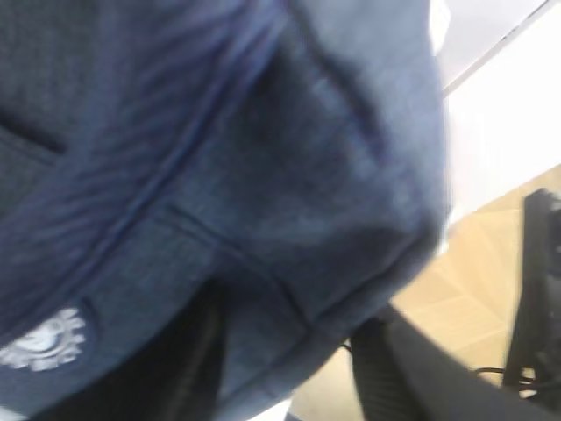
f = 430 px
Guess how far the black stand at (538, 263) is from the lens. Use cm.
The depth is 38.5 centimeters.
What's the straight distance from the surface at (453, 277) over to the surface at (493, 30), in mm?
Around 949 millimeters, point to point.
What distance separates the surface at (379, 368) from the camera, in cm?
Estimated at 9.2 centimeters.
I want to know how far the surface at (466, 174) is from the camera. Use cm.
Approximately 125.6 centimeters.
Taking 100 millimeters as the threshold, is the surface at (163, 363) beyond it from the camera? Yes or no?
no
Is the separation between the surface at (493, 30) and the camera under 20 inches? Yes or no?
no
